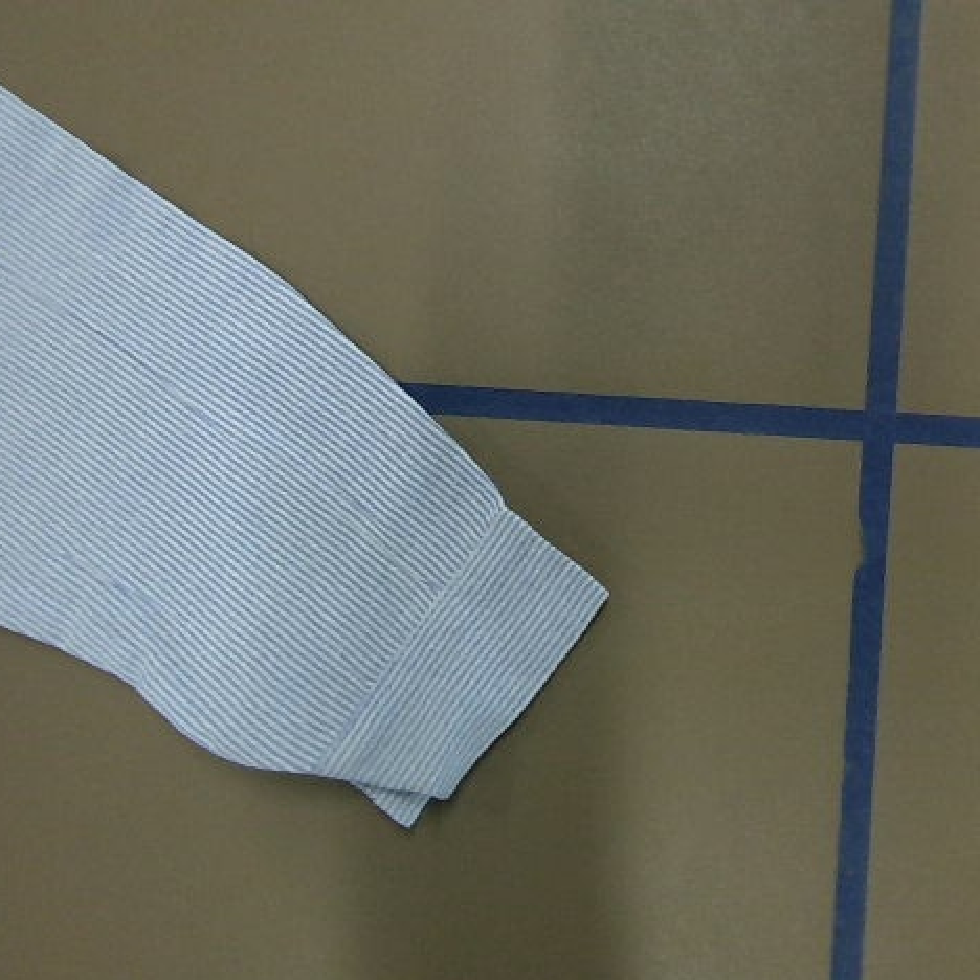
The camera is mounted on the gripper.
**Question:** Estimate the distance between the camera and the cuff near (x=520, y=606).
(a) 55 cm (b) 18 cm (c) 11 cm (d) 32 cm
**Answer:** d

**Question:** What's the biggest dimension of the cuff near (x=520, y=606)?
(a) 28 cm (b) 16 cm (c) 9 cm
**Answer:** c

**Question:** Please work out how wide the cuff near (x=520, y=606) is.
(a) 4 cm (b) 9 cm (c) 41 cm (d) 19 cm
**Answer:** a

